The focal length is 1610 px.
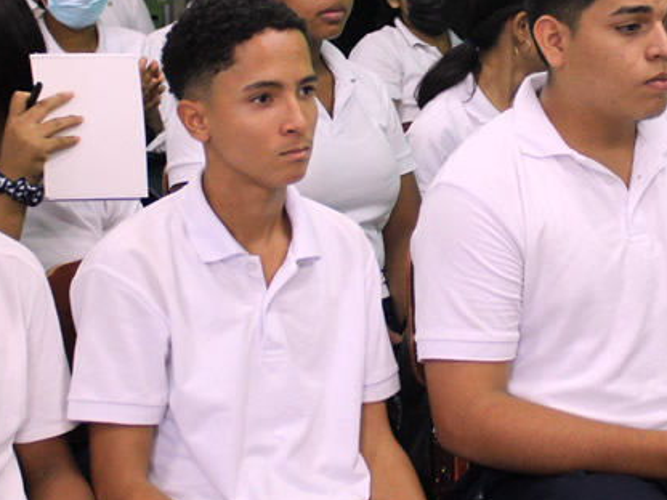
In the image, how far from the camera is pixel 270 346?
2.04m

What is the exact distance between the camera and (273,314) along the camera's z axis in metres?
2.05

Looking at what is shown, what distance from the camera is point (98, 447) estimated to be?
2.00 m

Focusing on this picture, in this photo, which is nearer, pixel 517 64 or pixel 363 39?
pixel 517 64

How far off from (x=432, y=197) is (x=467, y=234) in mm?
92

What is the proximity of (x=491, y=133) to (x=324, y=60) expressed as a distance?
3.00 ft

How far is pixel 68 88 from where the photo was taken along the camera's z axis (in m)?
2.45

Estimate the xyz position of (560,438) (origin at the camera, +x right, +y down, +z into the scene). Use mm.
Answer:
(296, 246, 2099)

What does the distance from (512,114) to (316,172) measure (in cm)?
77

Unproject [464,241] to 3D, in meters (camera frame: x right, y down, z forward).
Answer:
(0.18, -0.01, 2.17)

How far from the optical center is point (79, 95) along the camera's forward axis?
245cm

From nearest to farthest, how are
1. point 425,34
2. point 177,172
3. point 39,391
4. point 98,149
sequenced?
point 39,391
point 98,149
point 177,172
point 425,34

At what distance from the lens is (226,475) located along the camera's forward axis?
2009 millimetres

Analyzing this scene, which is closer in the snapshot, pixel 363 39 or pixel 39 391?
pixel 39 391

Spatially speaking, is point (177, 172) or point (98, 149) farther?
point (177, 172)

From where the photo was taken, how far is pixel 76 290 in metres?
2.07

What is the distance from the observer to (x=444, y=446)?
218cm

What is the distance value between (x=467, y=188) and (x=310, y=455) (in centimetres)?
43

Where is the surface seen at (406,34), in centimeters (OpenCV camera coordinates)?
(19, -56, 416)

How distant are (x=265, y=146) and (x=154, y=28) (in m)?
3.53

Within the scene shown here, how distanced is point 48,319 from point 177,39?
0.47m

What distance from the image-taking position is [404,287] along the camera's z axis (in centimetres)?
305

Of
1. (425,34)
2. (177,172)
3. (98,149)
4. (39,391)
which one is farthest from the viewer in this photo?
(425,34)
